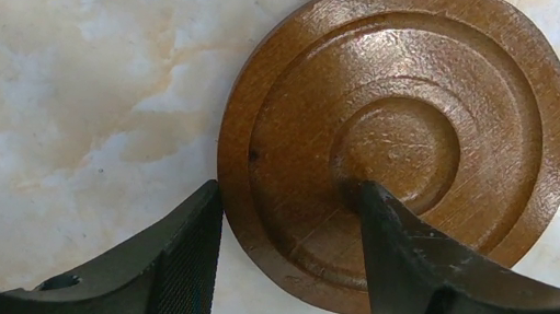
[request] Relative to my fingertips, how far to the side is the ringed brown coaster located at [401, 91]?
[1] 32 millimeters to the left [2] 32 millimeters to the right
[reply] [2]
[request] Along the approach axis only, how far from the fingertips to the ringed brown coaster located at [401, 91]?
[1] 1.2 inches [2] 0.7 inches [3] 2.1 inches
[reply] [2]
